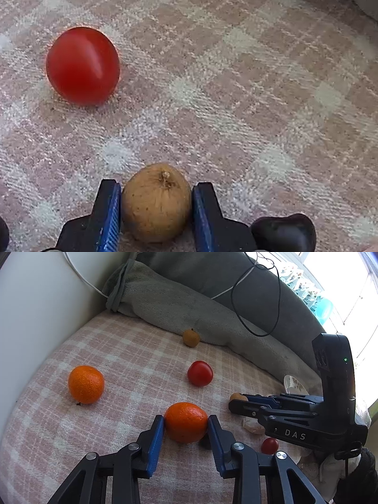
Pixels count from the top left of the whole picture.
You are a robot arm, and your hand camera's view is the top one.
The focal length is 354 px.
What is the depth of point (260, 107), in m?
0.140
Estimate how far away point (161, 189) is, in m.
0.112
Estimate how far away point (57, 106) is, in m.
0.156
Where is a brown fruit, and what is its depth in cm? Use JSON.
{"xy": [156, 203], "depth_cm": 10.9}
